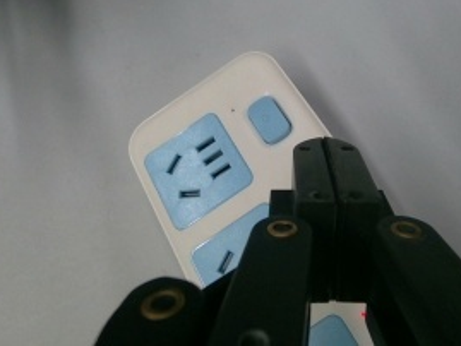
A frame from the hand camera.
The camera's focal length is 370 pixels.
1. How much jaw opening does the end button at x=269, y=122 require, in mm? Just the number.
12
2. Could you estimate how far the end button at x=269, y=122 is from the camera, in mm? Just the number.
138
